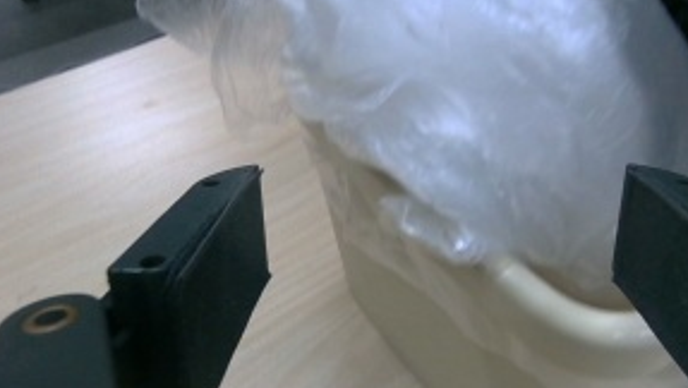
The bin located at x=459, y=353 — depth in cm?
20.1 cm.
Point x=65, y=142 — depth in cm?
38.9 cm.
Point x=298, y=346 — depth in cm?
27.5 cm.
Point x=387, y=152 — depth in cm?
14.3 cm.
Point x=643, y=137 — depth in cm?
13.8 cm.
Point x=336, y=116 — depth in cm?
15.1 cm.
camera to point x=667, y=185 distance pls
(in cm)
8.2 cm.
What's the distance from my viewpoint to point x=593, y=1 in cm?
14.2 cm.
